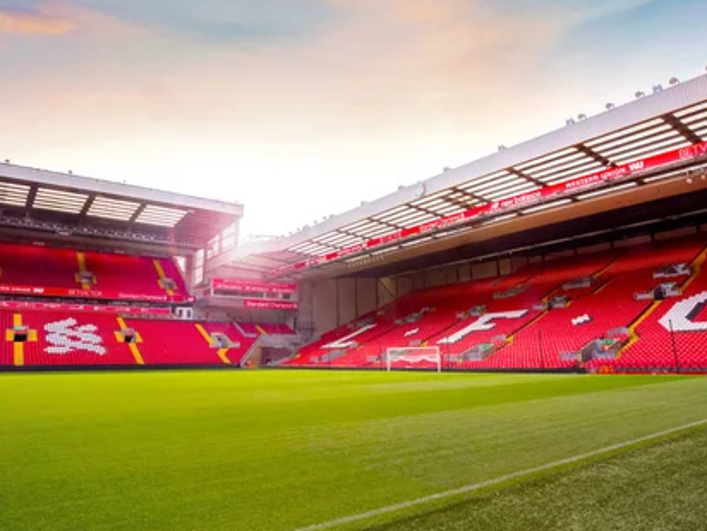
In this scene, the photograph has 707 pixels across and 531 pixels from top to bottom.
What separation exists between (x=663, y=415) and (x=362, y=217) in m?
20.6

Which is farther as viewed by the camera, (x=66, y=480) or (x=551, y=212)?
(x=551, y=212)

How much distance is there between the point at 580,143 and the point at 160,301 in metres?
29.7

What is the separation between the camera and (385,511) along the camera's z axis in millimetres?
2937

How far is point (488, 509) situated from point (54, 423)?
6868mm

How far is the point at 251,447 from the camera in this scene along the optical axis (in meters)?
5.21

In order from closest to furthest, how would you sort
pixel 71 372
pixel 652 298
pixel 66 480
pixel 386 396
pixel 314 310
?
1. pixel 66 480
2. pixel 386 396
3. pixel 652 298
4. pixel 71 372
5. pixel 314 310

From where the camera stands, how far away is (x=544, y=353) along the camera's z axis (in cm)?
2100

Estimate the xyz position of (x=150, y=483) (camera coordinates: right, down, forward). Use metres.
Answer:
(-1.52, 1.63, 3.84)

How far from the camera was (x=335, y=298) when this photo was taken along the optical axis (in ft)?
137

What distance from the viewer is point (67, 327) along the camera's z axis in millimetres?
31050

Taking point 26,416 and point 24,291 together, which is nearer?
point 26,416

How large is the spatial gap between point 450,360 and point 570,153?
11.6m

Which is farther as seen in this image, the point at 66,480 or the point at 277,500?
the point at 66,480

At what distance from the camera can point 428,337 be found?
2973 cm

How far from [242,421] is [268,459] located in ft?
9.32

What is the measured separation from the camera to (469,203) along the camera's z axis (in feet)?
77.7

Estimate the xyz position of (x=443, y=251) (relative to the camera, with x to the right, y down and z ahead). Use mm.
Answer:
(5825, -931, 31241)

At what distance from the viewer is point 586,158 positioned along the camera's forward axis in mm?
18340

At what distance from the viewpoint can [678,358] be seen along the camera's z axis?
1644cm

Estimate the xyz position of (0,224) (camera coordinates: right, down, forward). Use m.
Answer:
(-22.61, -2.72, 31.94)

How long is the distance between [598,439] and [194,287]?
37.2m

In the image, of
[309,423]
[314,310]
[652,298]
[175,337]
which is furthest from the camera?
[314,310]
